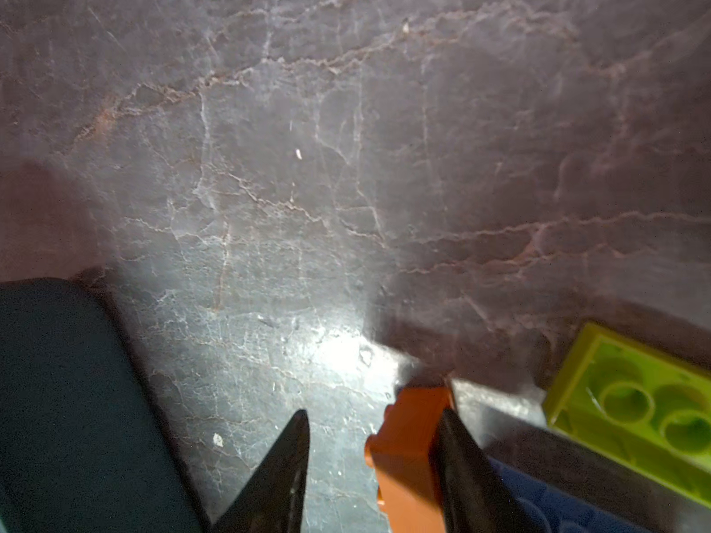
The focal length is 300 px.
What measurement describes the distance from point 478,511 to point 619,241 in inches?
3.14

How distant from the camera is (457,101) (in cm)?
9.3

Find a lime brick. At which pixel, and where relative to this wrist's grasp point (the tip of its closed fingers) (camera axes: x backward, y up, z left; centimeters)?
(688, 424), offset (1.4, 0.6, -9.2)

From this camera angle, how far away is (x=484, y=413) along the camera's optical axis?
0.364 feet

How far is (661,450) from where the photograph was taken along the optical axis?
0.280 feet

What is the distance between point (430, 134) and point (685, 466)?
0.120 metres

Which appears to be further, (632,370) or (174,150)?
(174,150)

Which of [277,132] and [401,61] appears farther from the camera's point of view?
[277,132]

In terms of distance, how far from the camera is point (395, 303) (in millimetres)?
114

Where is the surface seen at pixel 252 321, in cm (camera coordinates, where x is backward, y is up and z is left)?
(-14.1, -2.4, 4.7)

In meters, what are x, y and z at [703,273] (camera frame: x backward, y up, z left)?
(-0.080, -0.002, -0.098)

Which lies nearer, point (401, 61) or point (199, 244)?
point (401, 61)

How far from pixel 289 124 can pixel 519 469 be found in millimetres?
150

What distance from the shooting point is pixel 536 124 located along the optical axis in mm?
87

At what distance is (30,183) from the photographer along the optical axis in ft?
0.590

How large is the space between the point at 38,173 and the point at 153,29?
0.370 ft

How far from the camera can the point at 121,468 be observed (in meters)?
0.150

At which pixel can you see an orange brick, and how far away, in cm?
[404,451], 8.6 cm

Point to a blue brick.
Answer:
(549, 508)

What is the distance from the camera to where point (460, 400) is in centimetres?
11.3
